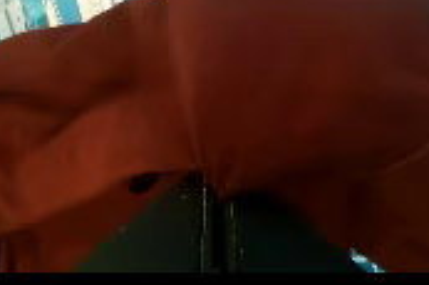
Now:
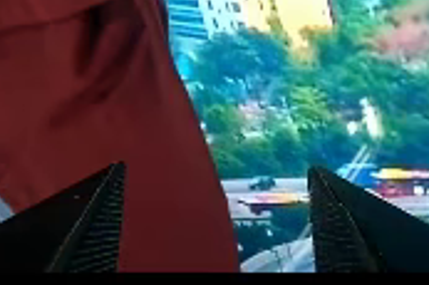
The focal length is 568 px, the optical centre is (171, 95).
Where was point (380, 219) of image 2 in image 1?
on the gripper
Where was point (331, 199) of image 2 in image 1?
on the gripper
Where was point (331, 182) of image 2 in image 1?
on the gripper
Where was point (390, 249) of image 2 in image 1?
on the gripper
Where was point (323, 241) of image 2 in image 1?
on the gripper
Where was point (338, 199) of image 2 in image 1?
on the gripper
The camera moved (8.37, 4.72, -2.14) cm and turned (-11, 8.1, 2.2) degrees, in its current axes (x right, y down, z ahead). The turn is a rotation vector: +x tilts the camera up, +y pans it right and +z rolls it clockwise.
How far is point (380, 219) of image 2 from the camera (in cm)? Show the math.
Same point in image 1: it moves with the camera, so can't triangulate
Estimated depth ≈ 12.3 cm
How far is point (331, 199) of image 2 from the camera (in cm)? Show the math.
Same point in image 1: it moves with the camera, so can't triangulate
Estimated depth ≈ 14.1 cm
